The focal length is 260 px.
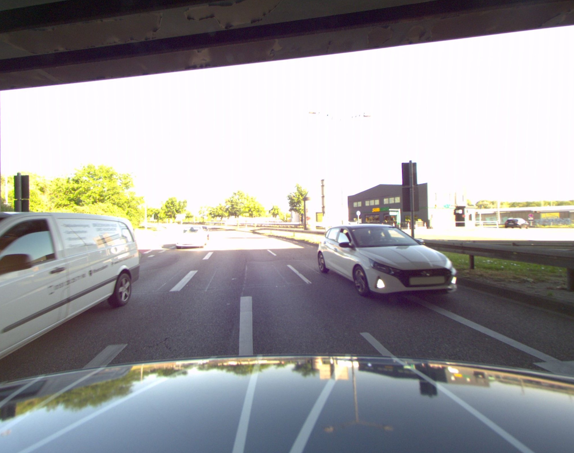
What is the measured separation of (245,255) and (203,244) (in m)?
5.49

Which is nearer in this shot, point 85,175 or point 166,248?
point 166,248

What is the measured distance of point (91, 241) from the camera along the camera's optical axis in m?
4.16

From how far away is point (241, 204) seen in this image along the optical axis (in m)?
63.2

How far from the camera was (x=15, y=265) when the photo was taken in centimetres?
288

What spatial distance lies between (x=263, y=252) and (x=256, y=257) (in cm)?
237

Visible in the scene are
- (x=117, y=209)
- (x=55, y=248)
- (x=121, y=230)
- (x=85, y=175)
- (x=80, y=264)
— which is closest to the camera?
(x=55, y=248)

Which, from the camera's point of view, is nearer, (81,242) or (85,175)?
(81,242)

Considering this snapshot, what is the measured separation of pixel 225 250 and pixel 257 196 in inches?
1421

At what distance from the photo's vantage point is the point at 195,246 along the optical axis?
1737 centimetres

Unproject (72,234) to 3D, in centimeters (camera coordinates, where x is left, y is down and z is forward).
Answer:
(346, 12, 373)

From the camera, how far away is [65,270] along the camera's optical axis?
339 centimetres

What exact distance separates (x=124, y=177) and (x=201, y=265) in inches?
2126

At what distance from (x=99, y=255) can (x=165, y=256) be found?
10.5 m

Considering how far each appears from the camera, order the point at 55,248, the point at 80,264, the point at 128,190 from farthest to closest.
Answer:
the point at 128,190
the point at 80,264
the point at 55,248

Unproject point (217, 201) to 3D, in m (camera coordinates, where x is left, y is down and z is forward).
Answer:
(20.74, -6.84, 70.10)

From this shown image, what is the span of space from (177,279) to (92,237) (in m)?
4.16

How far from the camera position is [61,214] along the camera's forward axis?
3697 cm

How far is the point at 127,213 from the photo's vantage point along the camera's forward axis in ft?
162

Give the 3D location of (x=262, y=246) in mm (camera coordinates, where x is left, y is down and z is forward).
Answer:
(2089, 1449, 18263)

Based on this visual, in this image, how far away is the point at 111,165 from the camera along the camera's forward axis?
5412 cm

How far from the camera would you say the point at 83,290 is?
12.3 ft

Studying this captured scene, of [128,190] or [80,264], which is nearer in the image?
[80,264]
